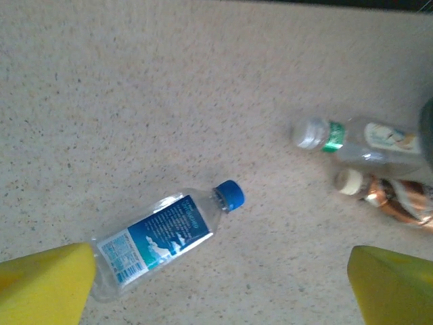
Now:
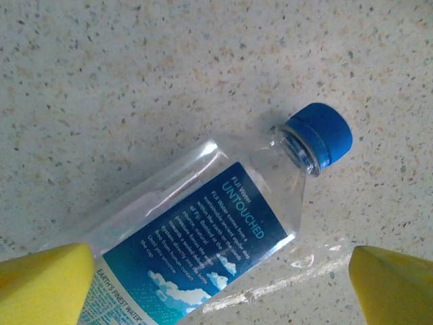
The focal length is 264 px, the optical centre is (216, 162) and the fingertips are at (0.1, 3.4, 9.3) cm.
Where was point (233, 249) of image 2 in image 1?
[183, 231]
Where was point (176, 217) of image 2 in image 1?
[161, 214]
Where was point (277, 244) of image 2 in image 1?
[205, 235]
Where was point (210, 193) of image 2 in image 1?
[176, 206]
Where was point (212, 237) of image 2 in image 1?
[175, 224]
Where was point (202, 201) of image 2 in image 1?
[172, 208]
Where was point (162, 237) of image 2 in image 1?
[154, 222]
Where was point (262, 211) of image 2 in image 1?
[199, 218]
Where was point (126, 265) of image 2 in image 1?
[136, 232]
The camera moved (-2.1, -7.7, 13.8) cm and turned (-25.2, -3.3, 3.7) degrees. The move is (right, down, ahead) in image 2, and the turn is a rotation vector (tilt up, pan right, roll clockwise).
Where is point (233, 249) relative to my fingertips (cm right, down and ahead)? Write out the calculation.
Match in image 1: (183, 231)
Lens distortion: small
With the camera's turn undone = (183, 231) rotated by (25.2, 3.3, -3.7) degrees = (200, 114)
Disparity in y = 114 - 249 = -135 px
Pixels from centre = 114 - 162 = -48 px
Depth = (focal length * move down - pixels from centre * move ahead) / disparity = (264 * (-7.7) - (-48) * 13.8) / (-135) = (-2032.8 - (-662.4)) / (-135) = -1370.4 / (-135) = 10.2 cm
Right of the camera = (x - centre x) * depth / focal length = (233 - 216) * 10.2 / 264 = 0.7 cm
Down from the camera = (y - centre y) * depth / focal length = (249 - 162) * 10.2 / 264 = 3.4 cm
Offset = (right, down, depth) - fingertips = (0.7, 3.4, 10.2) - (0.1, 3.4, 9.3) = (0.6, 0.0, 0.9) cm
Is that point where the fingertips would close? maybe
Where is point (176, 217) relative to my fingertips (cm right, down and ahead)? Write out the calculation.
Match in image 1: (161, 214)
Lens distortion: small
With the camera's turn undone = (161, 214) rotated by (25.2, 3.3, -3.7) degrees = (176, 99)
Disparity in y = 99 - 217 = -118 px
Pixels from centre = 99 - 162 = -63 px
Depth = (focal length * move down - pixels from centre * move ahead) / disparity = (264 * (-7.7) - (-63) * 13.8) / (-118) = (-2032.8 - (-869.4)) / (-118) = -1163.4 / (-118) = 9.9 cm
Right of the camera = (x - centre x) * depth / focal length = (176 - 216) * 9.9 / 264 = -1.5 cm
Down from the camera = (y - centre y) * depth / focal length = (217 - 162) * 9.9 / 264 = 2.1 cm
Offset = (right, down, depth) - fingertips = (-1.5, 2.1, 9.9) - (0.1, 3.4, 9.3) = (-1.6, -1.3, 0.6) cm
Is that point where the fingertips would close? maybe
